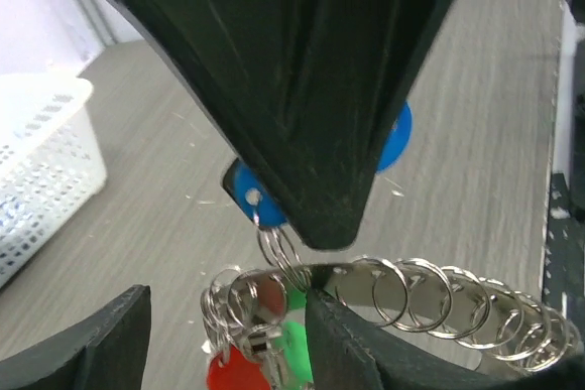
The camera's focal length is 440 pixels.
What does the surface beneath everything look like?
It is a flat, greyish-brown surface with a wood-like grain.

State whether the green-headed key at pixel x=296, y=348 appears left or right of the gripper. Tell me briefly.
Confirmed: right.

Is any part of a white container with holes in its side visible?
Yes, part of one can be seen at the left edge.

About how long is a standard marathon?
A standard marathon is about 42.2 kilometres, or 26.2 miles, long.

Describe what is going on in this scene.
Dark gripper parts fill much of the close-up view, near a blue piece attached to small metal rings. Below are a shiny coiled metal band and some red and green pieces. A white basket with holes sits to the left on a greyish wood-grain surface.

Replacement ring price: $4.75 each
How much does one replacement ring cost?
$4.75

How far is the point at pixel x=254, y=197 from the end of the gripper fingers? Round it. Tell me briefly.
5 cm.

